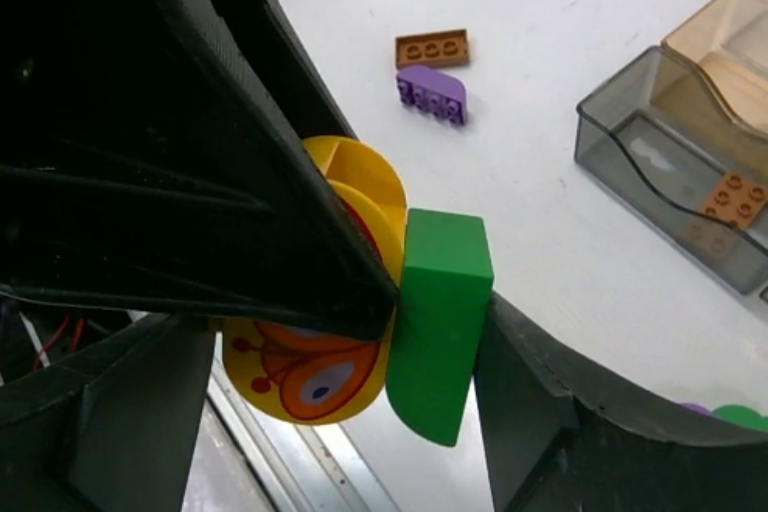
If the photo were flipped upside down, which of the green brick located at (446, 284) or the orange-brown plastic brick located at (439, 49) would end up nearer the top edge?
The green brick
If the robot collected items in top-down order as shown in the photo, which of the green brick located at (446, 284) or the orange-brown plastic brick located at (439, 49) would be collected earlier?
The orange-brown plastic brick
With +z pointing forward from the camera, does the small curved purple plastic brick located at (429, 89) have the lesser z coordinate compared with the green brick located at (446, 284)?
No
